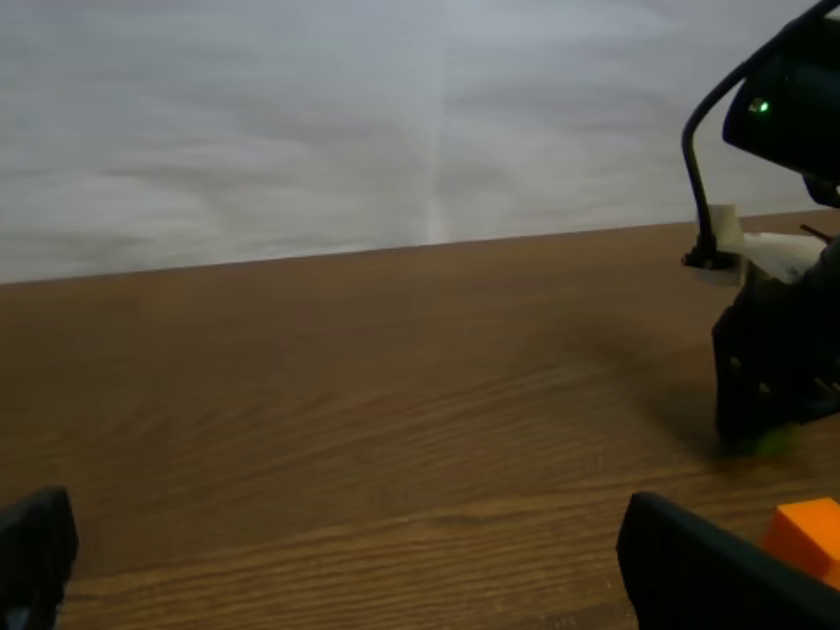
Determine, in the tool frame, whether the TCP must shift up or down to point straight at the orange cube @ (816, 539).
down
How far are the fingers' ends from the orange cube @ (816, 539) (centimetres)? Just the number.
22.7
